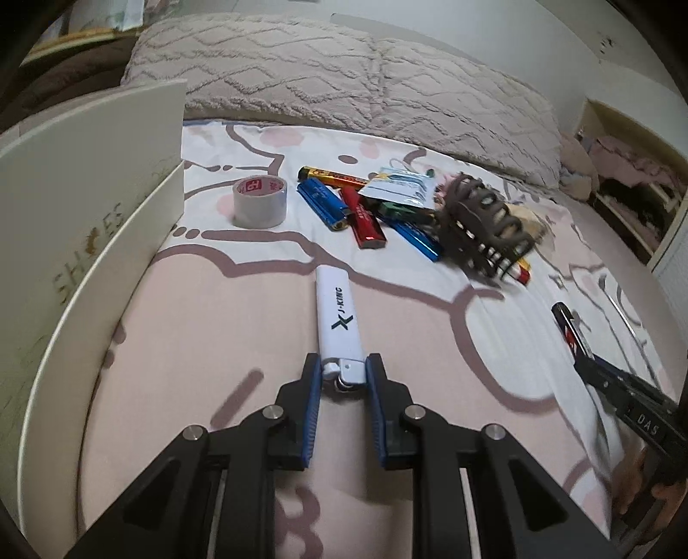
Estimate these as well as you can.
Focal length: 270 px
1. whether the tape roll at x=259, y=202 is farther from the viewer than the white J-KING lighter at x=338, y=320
Yes
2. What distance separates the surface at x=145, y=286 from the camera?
13.4 cm
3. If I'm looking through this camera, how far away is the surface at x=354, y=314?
13.8 cm
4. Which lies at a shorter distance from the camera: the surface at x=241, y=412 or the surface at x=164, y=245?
The surface at x=241, y=412
